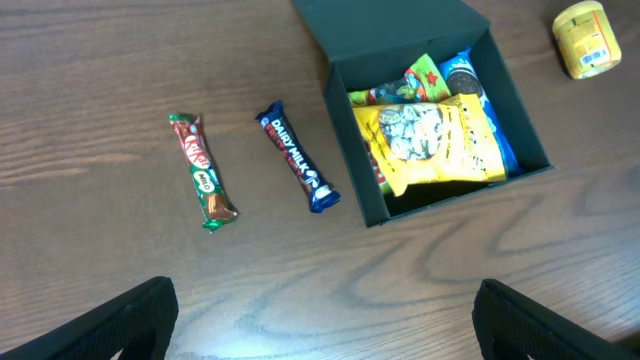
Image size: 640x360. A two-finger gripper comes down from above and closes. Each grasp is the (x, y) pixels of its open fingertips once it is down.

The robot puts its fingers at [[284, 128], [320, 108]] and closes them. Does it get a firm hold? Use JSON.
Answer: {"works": false, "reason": "finger_hits_object"}

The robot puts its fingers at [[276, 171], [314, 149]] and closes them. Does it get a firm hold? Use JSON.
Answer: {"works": true}

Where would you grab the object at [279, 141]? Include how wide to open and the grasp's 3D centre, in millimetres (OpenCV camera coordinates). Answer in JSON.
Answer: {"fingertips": [[279, 168], [311, 150]], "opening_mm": 44, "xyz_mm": [-32, -26, 396]}

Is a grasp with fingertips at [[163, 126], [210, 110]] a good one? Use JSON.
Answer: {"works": false, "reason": "slips"}

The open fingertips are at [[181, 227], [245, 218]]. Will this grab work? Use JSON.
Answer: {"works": false, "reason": "slips"}

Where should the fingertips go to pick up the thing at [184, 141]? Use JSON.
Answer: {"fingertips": [[185, 177], [224, 165]]}

